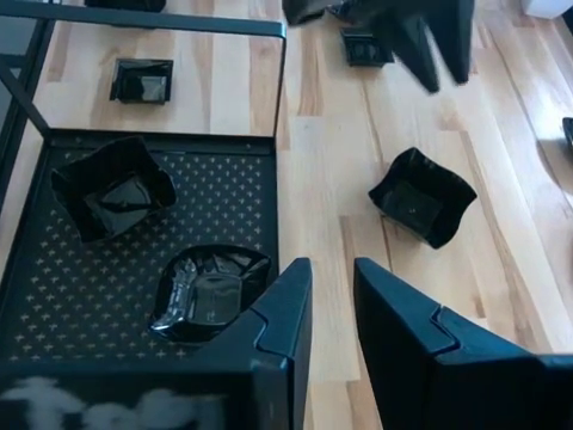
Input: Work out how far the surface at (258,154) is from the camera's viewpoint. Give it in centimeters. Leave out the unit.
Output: 41.8
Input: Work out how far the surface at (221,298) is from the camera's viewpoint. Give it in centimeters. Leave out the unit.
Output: 33.8
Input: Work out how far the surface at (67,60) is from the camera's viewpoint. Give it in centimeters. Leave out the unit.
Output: 45.4
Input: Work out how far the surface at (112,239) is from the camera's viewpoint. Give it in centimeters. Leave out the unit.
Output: 36.4
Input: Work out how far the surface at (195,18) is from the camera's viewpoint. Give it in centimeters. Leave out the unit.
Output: 27.5
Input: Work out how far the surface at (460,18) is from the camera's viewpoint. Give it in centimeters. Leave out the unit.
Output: 25.5
